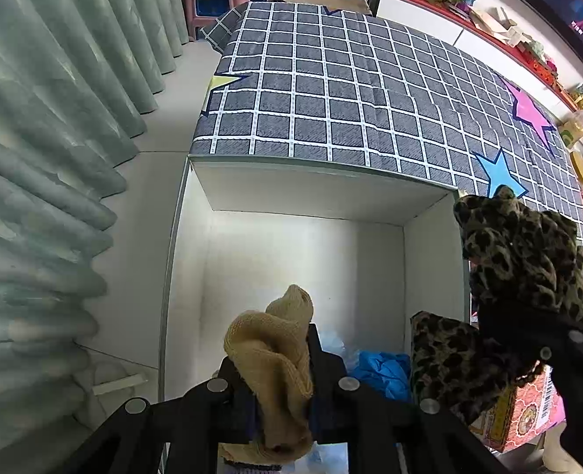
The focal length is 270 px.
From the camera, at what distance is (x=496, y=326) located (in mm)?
79

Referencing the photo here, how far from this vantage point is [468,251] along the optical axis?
92mm

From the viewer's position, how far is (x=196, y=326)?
0.210 metres

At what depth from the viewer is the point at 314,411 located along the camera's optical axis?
0.218ft

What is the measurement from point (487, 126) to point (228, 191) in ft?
1.403

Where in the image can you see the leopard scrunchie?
(520, 251)

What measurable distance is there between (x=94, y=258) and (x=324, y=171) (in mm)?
916

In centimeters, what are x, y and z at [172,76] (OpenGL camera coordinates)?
(-53.0, 75.0, -98.7)

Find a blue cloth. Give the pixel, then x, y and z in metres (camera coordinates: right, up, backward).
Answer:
(380, 369), at (0.063, -0.090, -0.163)

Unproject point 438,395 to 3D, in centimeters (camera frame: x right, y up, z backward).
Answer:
(5.7, -5.8, -7.8)

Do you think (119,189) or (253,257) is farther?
(119,189)

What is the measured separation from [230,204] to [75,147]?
0.631 metres

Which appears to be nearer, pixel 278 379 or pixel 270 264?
pixel 278 379

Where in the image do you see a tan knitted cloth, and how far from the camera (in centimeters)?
(274, 361), 7.7 centimeters

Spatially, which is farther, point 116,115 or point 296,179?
point 116,115

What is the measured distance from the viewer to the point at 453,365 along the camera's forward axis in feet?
0.263

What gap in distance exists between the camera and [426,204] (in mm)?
213

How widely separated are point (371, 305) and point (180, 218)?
188 mm

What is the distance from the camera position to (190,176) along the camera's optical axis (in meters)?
0.173

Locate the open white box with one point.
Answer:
[196,273]

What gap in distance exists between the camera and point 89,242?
26.32 inches
